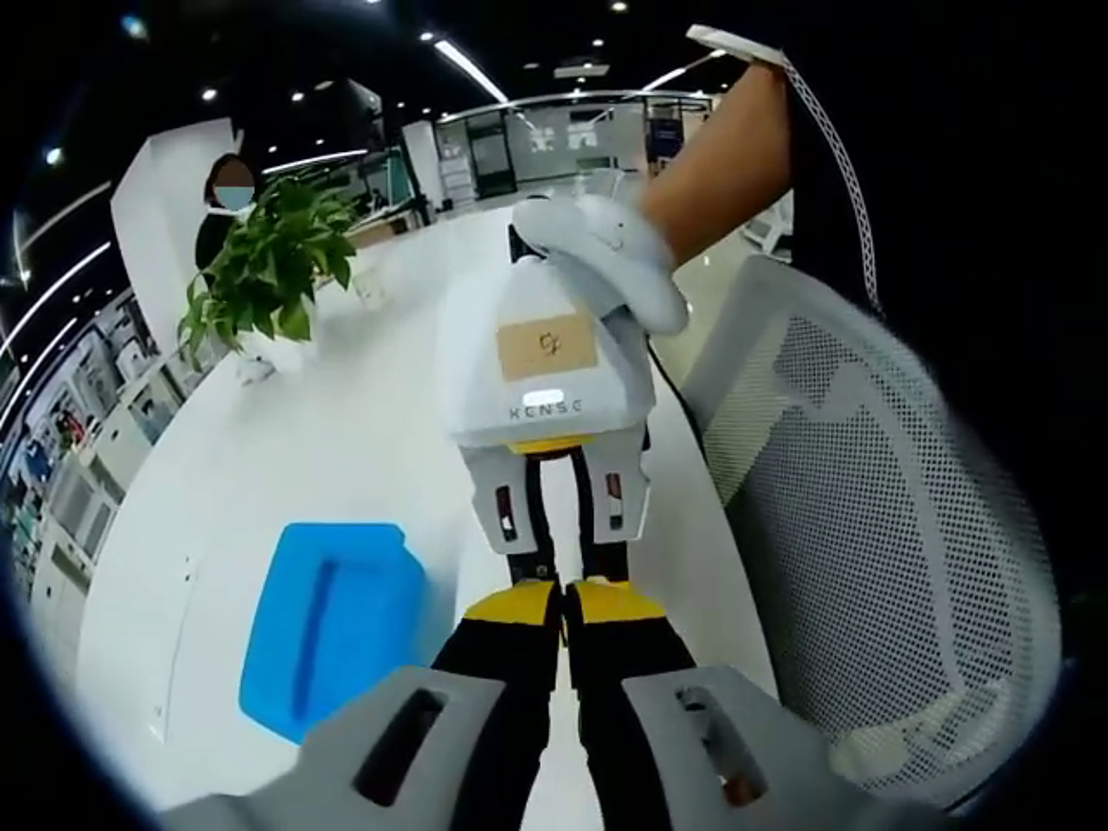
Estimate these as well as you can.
Input: Which side edge, left or right, would the blue plastic container at x=340, y=606 leave the frame through if it took the shortest horizontal path out?
Output: Left
Input: After flipping this image so left swaps with right, is the blue plastic container at x=340, y=606 on the left or right?
Output: Right
